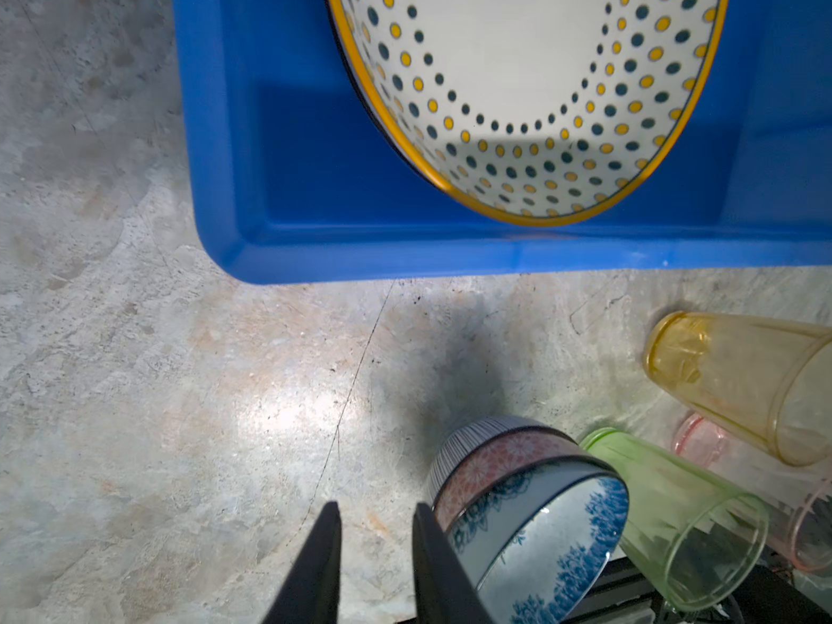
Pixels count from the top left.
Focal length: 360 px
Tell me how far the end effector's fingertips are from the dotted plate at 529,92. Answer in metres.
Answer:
0.193 metres.
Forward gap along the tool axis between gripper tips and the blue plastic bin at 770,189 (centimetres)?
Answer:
18.8 centimetres.
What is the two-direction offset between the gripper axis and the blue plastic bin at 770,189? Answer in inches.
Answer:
10.7 inches to the right, 2.0 inches up.
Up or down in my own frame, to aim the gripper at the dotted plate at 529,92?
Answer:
Up.
